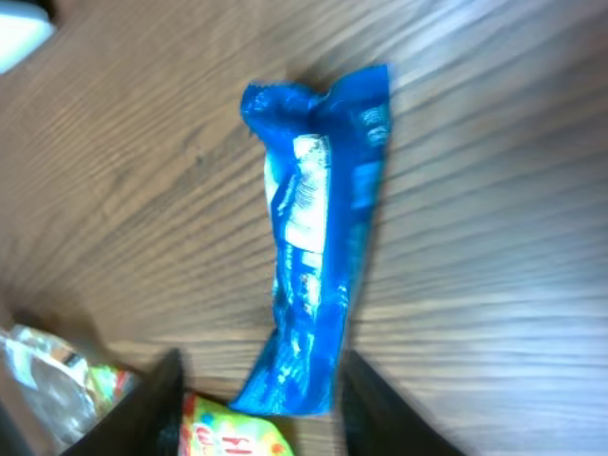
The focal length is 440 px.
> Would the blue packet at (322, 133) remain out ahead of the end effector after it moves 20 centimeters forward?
nope
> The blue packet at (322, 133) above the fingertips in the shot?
yep
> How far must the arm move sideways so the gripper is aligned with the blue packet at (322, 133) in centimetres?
right by 2.3 centimeters
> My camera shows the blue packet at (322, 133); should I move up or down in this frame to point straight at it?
up
